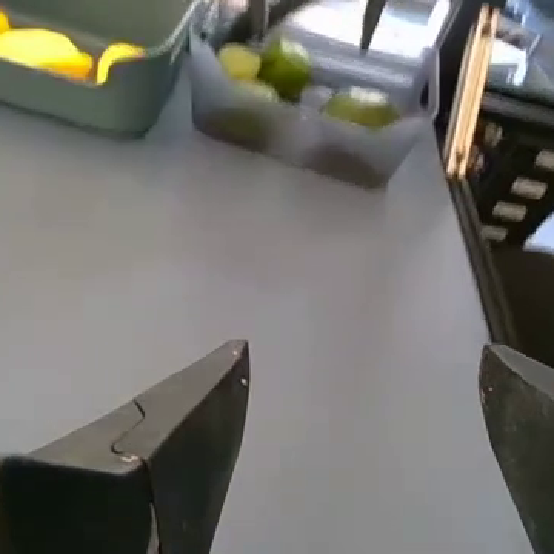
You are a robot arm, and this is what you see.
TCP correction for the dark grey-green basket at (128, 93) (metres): left: 0.137 and up: 0.062
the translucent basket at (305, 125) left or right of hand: left
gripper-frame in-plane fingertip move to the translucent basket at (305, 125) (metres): left: 0.014 and up: 0.038
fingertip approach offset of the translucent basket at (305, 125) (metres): 0.304
